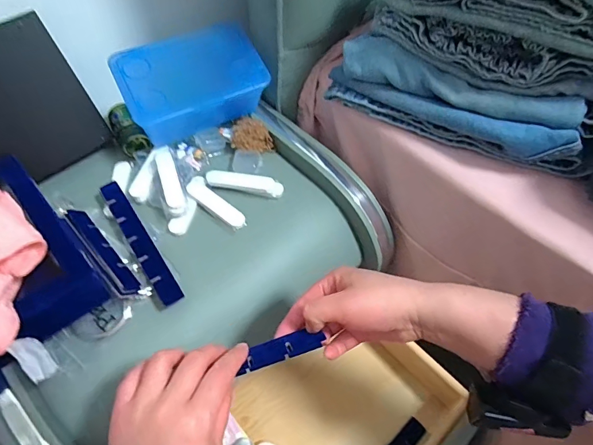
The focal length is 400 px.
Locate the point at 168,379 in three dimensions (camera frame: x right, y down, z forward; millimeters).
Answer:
(-95, 116, 296)

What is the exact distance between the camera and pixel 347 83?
18.52 inches

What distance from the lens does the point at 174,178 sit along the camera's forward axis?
1.590 feet

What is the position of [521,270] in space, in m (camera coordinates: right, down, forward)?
(0.241, 0.052, 0.430)

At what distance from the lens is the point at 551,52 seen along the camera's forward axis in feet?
1.15

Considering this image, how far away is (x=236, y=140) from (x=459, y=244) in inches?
11.98

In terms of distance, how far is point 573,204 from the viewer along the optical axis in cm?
38.9

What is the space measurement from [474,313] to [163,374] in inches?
9.31

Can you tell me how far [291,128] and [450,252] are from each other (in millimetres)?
262

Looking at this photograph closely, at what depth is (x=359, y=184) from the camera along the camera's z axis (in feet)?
1.69

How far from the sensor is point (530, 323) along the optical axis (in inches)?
11.43

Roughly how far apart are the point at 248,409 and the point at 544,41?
53.1 cm

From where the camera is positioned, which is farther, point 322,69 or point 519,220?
point 322,69

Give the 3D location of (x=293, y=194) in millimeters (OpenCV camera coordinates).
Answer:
(-4, -35, 514)

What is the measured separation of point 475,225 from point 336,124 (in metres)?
0.21

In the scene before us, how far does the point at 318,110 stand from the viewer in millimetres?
555

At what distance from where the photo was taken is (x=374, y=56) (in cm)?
43.4

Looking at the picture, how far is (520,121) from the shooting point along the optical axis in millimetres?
391

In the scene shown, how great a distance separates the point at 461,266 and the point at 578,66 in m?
0.24

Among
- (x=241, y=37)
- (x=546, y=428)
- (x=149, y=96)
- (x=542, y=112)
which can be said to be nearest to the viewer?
(x=546, y=428)

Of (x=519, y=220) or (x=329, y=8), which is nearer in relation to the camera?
(x=519, y=220)

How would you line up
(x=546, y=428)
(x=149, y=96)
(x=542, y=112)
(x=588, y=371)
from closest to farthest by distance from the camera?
(x=588, y=371), (x=546, y=428), (x=542, y=112), (x=149, y=96)

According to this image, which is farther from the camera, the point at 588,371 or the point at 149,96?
the point at 149,96
